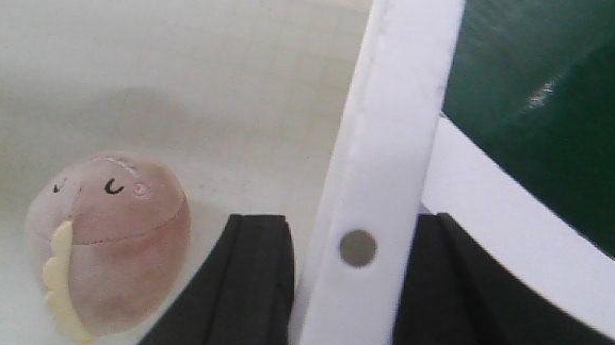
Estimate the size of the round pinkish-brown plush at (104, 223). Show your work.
True span ≈ 8.4 cm
Edge pixels: (79, 162), (144, 316)
Apparent span = √((144 − 79)² + (316 − 162)²) = 167 px
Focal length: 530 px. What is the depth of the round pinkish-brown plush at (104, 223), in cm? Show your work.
Depth = focal length × true span / apparent span = 530 × 8.4 / 167 = 26.7 cm
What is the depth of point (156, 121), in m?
0.35
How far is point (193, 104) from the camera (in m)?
0.35
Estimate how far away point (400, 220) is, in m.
0.08
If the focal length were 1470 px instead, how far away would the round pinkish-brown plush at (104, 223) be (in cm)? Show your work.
Depth = focal length × true span / apparent span = 1470 × 8.4 / 167 = 73.9 cm
